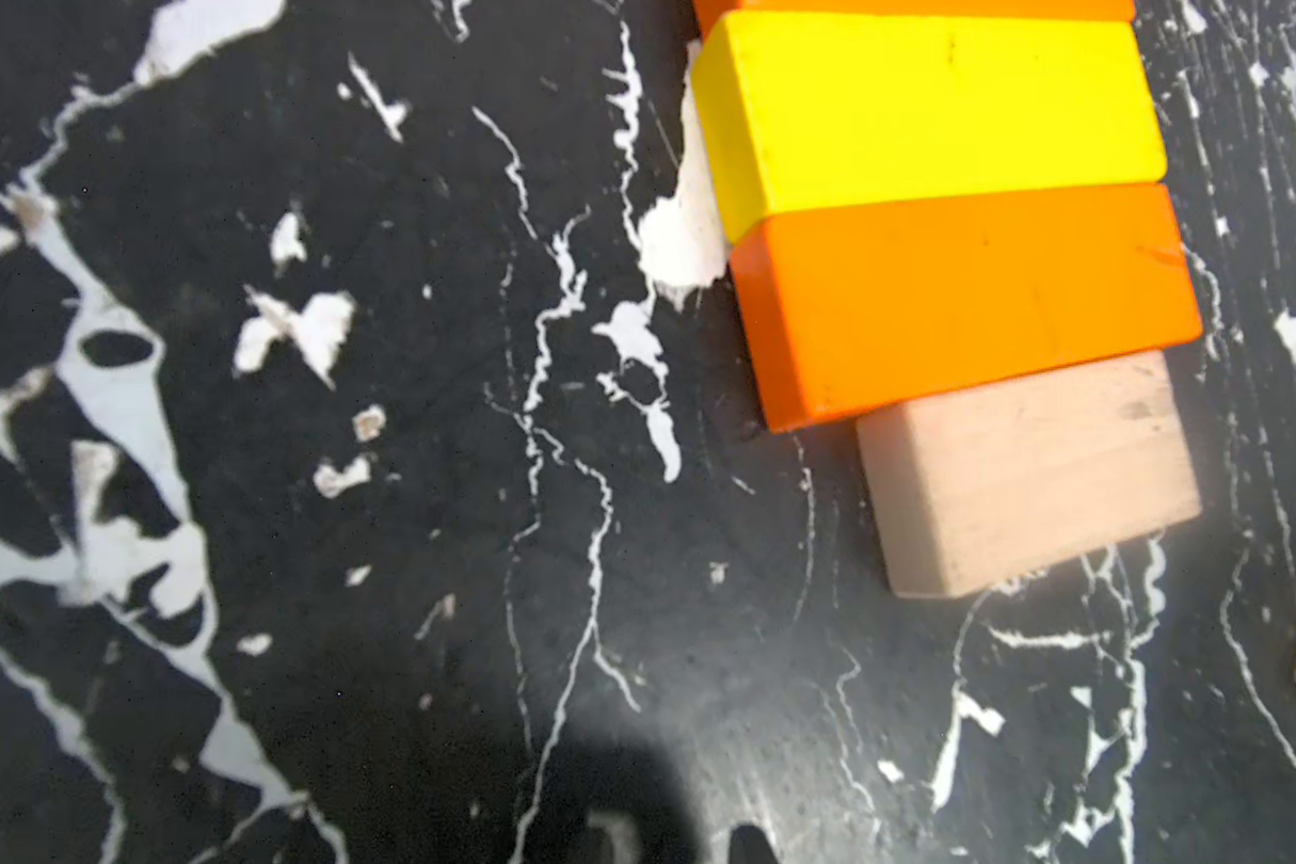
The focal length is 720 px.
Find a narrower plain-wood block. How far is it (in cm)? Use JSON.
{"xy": [1024, 478], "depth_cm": 11.4}
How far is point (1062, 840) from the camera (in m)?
0.126
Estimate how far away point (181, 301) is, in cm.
9.0
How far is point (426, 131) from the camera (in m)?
0.104
